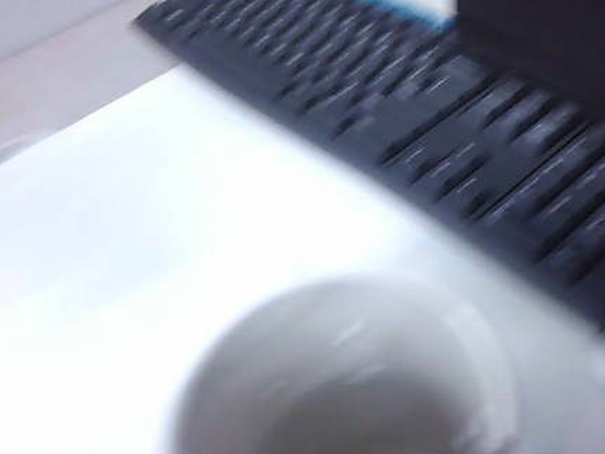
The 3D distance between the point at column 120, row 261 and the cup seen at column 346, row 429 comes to 22.0 centimeters.
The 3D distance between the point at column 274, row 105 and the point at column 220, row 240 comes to 10.0 centimeters.
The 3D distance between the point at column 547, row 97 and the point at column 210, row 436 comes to 27.9 centimeters.
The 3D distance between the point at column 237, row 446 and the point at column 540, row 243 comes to 17.7 centimeters.
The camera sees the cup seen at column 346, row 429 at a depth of 19.9 centimeters.
